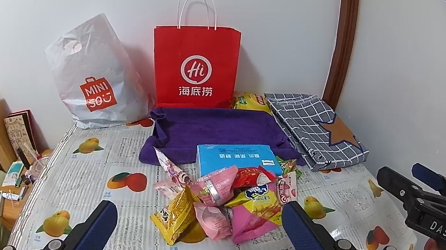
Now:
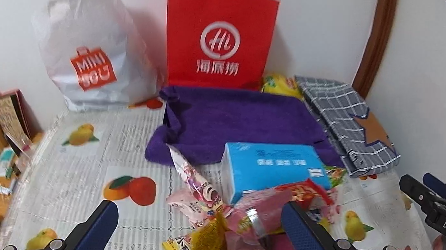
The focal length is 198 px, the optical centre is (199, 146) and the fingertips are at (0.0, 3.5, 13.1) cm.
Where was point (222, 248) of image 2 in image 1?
[192, 214]
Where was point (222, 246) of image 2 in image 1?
[192, 212]
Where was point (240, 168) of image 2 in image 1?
[206, 160]
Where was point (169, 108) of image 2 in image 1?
[158, 124]
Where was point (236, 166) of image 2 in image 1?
[203, 159]
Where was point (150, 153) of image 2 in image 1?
[142, 157]
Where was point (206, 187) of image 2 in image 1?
[181, 174]
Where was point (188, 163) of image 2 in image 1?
[168, 159]
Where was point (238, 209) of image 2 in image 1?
[200, 181]
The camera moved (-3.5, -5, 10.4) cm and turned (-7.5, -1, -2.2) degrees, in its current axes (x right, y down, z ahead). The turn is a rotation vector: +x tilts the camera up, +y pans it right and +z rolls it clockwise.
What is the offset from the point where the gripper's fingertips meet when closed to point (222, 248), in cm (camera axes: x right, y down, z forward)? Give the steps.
In image 1: (192, 214)
Lens distortion: too large to triangulate
Depth by eye: about 19.7 cm
Right of the camera: about 2.5 cm
Down from the camera: about 11.3 cm
Offset = (right, down, depth) - fingertips = (2.5, 11.3, 19.7) - (0.0, 3.5, 13.1) = (2.5, 7.8, 6.6) cm
Is that point where the fingertips would close? no
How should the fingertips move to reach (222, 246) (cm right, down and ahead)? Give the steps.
In image 1: (192, 212)
Lens distortion: too large to triangulate
Depth by eye: about 19.7 cm
Right of the camera: about 2.5 cm
Down from the camera: about 11.0 cm
Offset = (right, down, depth) - fingertips = (2.5, 11.0, 19.7) - (0.0, 3.5, 13.1) = (2.5, 7.5, 6.6) cm
Is that point where the fingertips would close? no
